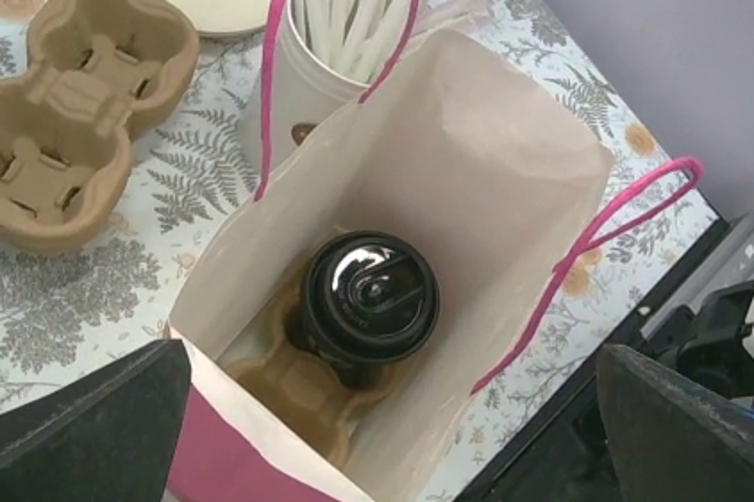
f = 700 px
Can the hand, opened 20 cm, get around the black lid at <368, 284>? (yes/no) Yes
